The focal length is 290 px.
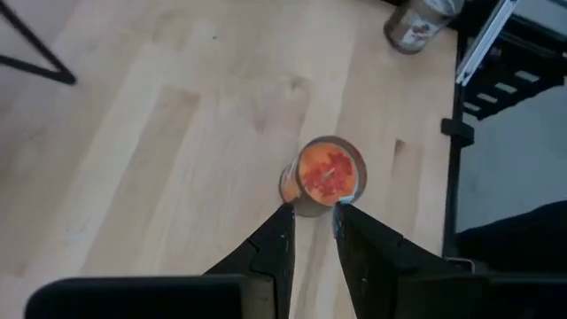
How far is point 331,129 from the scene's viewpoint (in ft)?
1.358

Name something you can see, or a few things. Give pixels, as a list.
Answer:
- orange-filled glass jar (323, 173)

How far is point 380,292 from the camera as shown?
0.067m

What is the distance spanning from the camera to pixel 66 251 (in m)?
0.300

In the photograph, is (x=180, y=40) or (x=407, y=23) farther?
(x=407, y=23)

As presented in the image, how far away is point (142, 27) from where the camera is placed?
15.39 inches

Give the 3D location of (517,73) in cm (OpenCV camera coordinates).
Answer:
(47.4, -18.1, 57.9)

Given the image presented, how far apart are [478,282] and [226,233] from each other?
0.327m

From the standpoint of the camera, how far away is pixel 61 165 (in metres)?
0.322

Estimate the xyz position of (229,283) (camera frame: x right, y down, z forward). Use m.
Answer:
(-0.007, 0.015, 0.035)

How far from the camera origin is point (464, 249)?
16.69 inches

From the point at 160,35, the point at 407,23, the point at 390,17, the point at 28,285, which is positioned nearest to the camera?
the point at 28,285

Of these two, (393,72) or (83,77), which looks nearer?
(83,77)

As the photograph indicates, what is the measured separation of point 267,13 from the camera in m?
0.445

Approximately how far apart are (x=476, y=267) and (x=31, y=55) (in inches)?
24.01

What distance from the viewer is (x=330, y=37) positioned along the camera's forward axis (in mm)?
460

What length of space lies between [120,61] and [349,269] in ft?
1.321

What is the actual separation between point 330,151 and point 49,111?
1.086ft
